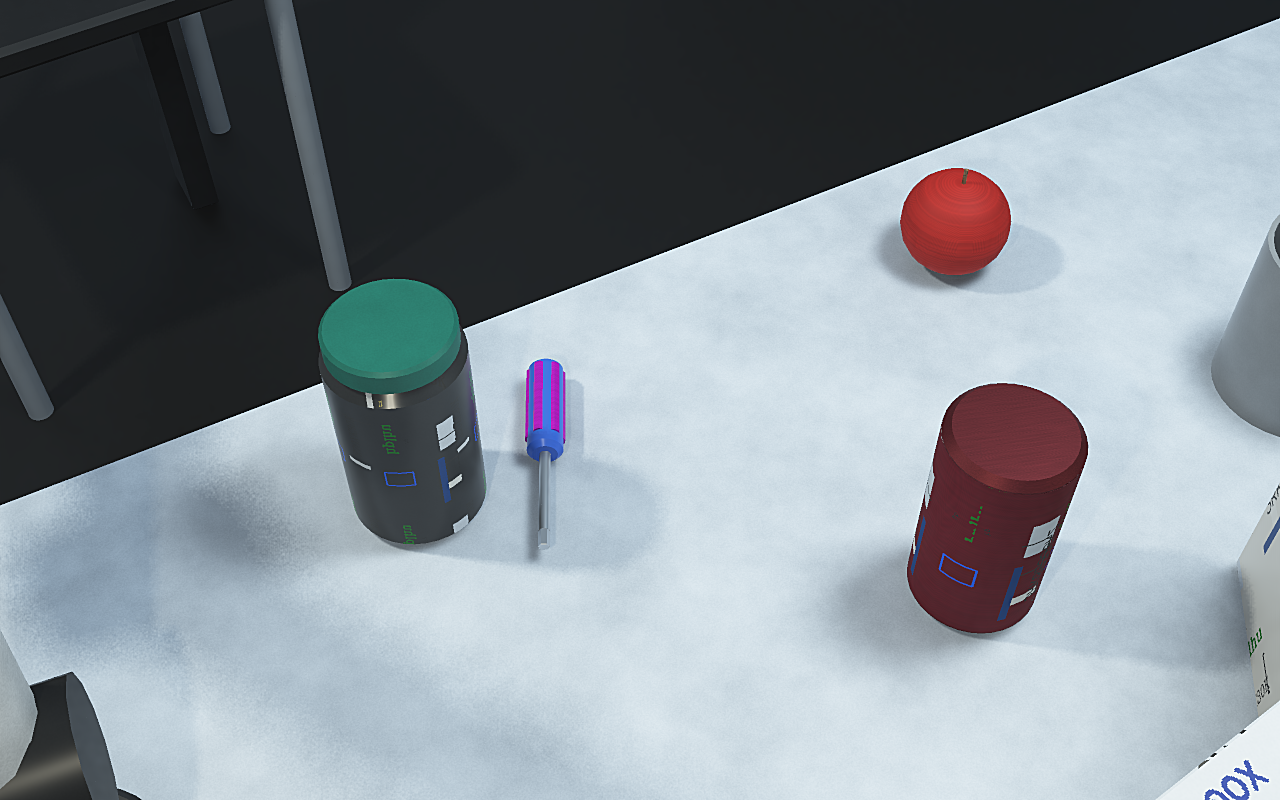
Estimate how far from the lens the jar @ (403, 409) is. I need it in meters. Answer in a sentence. Along the camera's viewing axis, the jar @ (403, 409) is 0.664 meters out.
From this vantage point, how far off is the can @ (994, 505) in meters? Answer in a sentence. Judging by eye, the can @ (994, 505) is 0.633 meters from the camera.
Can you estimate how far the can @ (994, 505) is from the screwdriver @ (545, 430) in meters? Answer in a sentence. The 3D distance between the screwdriver @ (545, 430) and the can @ (994, 505) comes to 0.256 meters.
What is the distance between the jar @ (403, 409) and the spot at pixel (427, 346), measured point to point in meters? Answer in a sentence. Measured point to point, the jar @ (403, 409) and the spot at pixel (427, 346) are 0.032 meters apart.
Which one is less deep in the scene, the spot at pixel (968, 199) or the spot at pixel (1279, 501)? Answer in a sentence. Depth-wise, of the spot at pixel (968, 199) and the spot at pixel (1279, 501), the nearer is the spot at pixel (1279, 501).
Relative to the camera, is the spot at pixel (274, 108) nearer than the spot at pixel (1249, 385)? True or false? False
